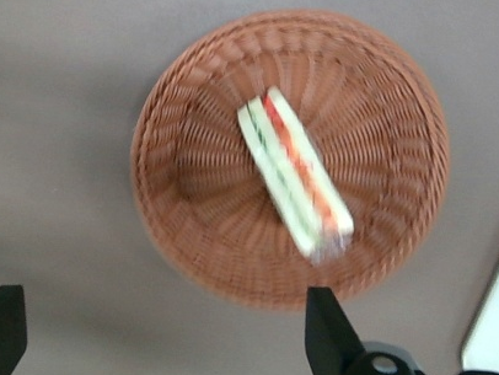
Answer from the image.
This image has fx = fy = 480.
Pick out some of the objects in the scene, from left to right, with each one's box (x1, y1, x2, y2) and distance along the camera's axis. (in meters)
1. brown wicker basket: [132, 10, 449, 309], 0.474 m
2. wrapped sandwich: [238, 87, 354, 264], 0.383 m

